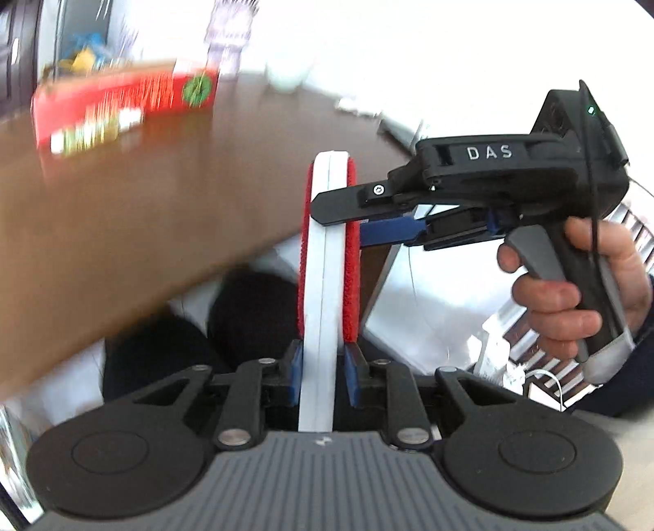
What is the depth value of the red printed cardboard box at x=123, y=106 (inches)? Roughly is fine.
13 inches
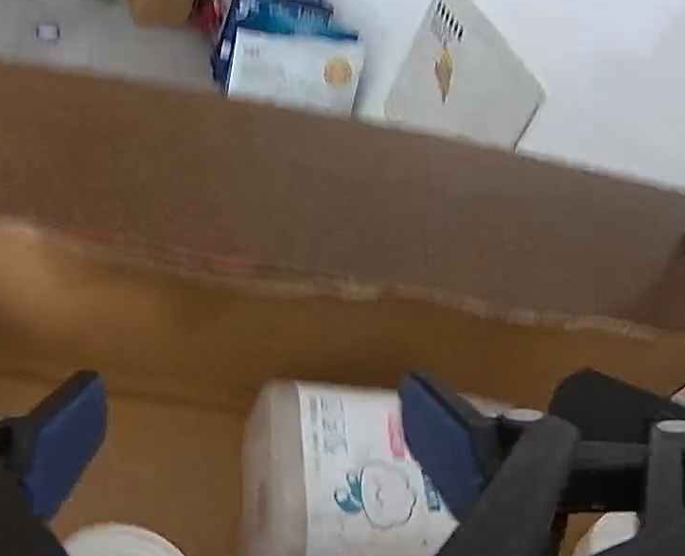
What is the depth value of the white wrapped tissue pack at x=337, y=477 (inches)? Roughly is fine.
7 inches
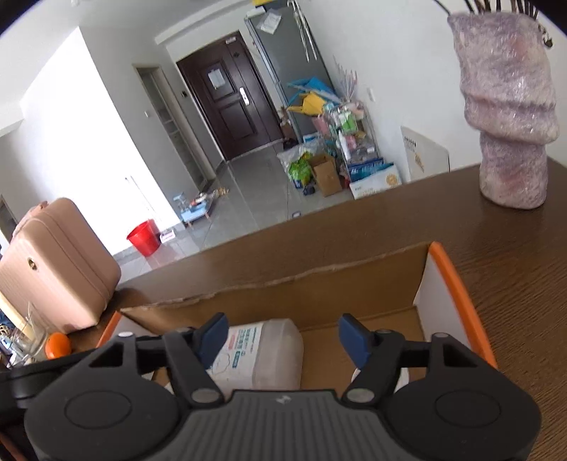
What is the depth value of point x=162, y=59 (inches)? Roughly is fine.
114 inches
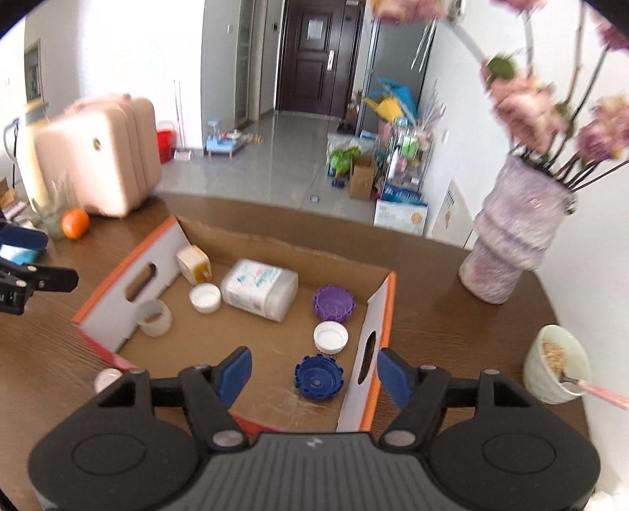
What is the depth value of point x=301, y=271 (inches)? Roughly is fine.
15 inches
